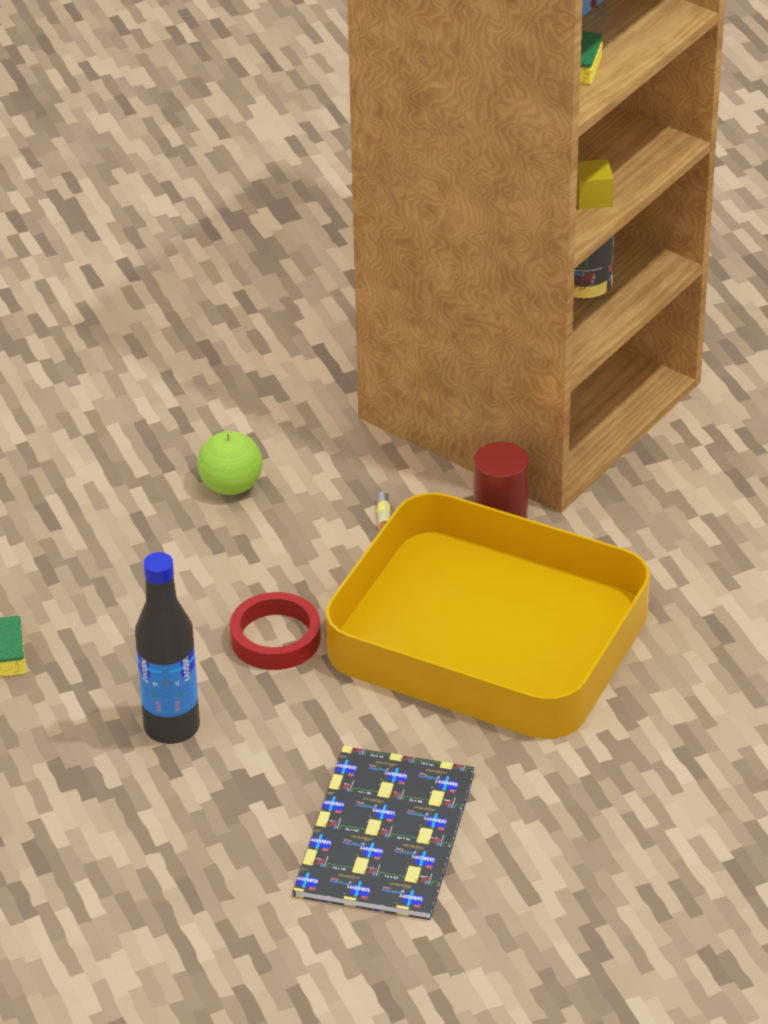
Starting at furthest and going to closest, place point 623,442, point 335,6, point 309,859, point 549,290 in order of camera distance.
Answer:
point 335,6, point 623,442, point 549,290, point 309,859

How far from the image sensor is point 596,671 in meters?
3.362

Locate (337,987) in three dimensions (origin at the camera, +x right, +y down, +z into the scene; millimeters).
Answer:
(-45, 462, 3107)

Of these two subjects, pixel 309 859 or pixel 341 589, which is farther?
pixel 341 589

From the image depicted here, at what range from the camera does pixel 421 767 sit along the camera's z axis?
10.870 feet

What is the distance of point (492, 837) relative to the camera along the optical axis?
3252 mm

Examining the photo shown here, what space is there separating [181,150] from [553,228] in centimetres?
93.0

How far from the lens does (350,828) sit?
325.0cm

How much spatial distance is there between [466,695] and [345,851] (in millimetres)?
240

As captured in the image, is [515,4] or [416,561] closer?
[515,4]

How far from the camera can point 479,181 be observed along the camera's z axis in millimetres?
3407

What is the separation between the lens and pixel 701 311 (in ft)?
12.202

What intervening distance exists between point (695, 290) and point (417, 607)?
1.716 ft

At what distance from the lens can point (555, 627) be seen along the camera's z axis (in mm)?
3480

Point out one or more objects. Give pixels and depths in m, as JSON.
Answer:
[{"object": "bottle", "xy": [166, 657], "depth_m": 3.276}]

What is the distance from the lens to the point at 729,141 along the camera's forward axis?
417.2cm

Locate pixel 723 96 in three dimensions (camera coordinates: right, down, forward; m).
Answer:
(0.451, -0.552, 4.250)

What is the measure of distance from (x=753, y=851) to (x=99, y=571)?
2.673 feet
